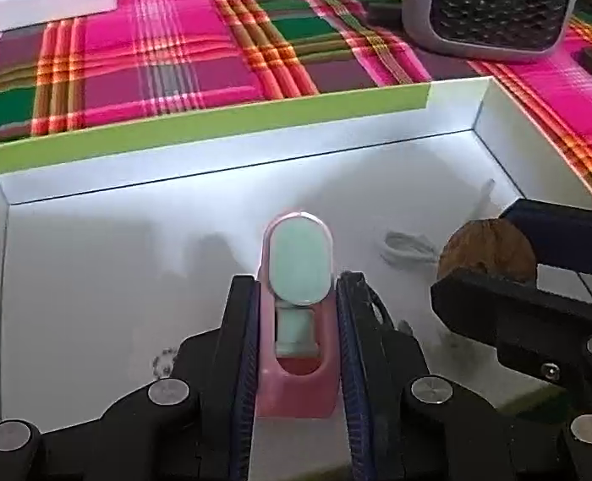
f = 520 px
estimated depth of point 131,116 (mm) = 255
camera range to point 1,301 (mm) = 177
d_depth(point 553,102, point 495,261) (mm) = 162
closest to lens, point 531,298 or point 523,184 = point 531,298
